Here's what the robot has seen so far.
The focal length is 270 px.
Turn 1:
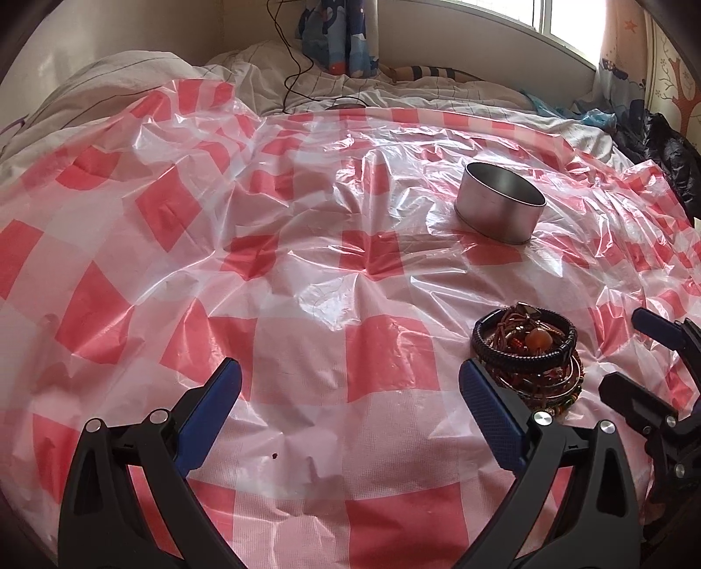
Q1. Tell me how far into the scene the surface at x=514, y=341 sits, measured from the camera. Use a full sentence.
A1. Measured from the camera, the surface at x=514, y=341 is 5.8 inches away.

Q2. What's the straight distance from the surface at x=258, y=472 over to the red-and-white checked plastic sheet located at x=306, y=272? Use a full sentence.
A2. In the real scene, the surface at x=258, y=472 and the red-and-white checked plastic sheet located at x=306, y=272 are separated by 5.6 inches, point to point.

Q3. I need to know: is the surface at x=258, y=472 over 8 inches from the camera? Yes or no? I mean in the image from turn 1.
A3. no

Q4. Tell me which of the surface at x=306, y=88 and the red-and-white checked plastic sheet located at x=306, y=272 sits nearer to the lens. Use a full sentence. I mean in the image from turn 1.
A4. Comparing the surface at x=306, y=88 and the red-and-white checked plastic sheet located at x=306, y=272, the smaller distance from the camera belongs to the red-and-white checked plastic sheet located at x=306, y=272.

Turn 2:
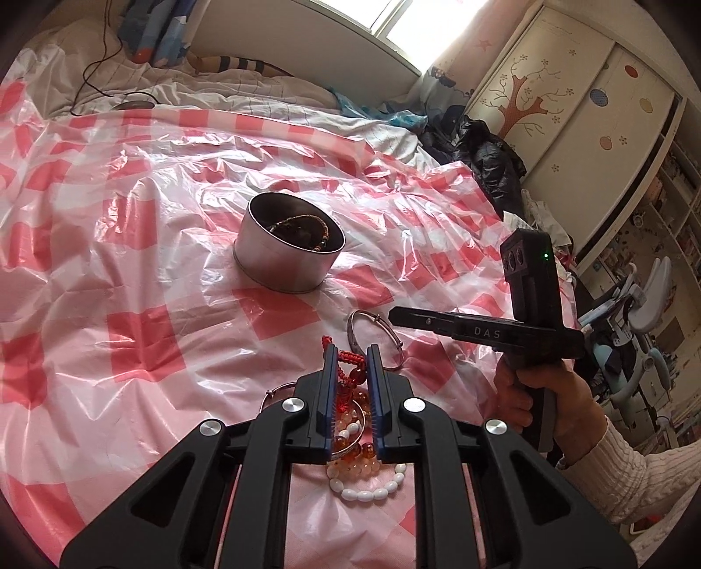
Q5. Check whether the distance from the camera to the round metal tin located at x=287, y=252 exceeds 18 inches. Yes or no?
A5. no

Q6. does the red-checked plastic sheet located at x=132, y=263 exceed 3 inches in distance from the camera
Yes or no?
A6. yes

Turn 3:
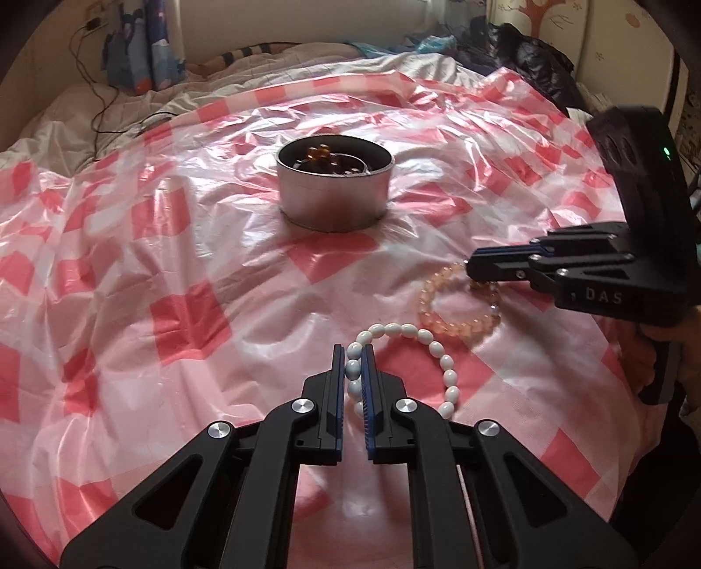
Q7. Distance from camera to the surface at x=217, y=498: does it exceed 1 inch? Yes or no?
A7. yes

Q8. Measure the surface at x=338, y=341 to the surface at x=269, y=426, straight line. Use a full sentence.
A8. The real-world distance between the surface at x=338, y=341 and the surface at x=269, y=426 is approximately 3.2 inches.

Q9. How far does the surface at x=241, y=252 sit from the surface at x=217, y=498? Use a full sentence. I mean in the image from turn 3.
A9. In the real scene, the surface at x=217, y=498 and the surface at x=241, y=252 are separated by 6.4 inches, point to point.

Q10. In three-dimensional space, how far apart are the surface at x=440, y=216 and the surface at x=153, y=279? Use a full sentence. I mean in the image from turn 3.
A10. Taking depth into account, the surface at x=440, y=216 and the surface at x=153, y=279 are 9.2 inches apart.

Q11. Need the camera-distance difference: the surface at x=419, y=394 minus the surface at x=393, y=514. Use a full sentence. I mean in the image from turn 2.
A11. Along the viewing axis, the surface at x=419, y=394 lies beyond the surface at x=393, y=514 by 3.5 inches.

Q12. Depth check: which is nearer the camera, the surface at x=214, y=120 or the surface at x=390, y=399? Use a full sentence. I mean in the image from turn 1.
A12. Comparing how far the surface at x=214, y=120 and the surface at x=390, y=399 are from the camera, the nearer is the surface at x=390, y=399.

